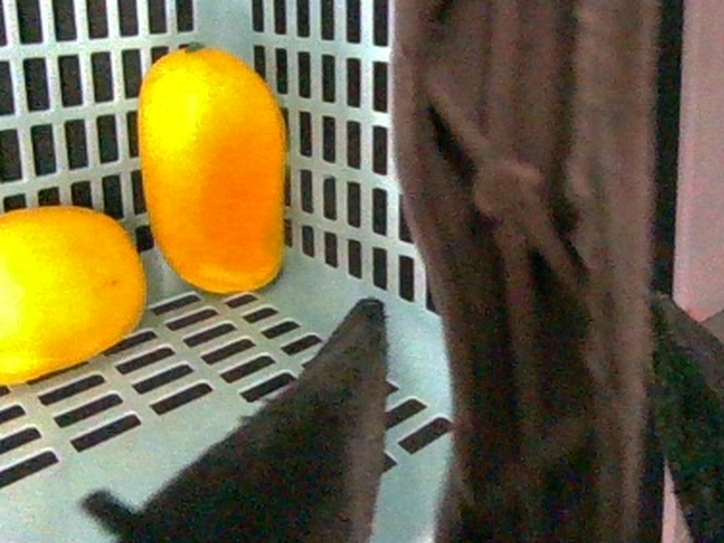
the mango width, estimated: 6.0cm
the mango estimated length: 10.9cm
estimated depth of the lemon: 27.4cm
the mango camera depth: 31.7cm
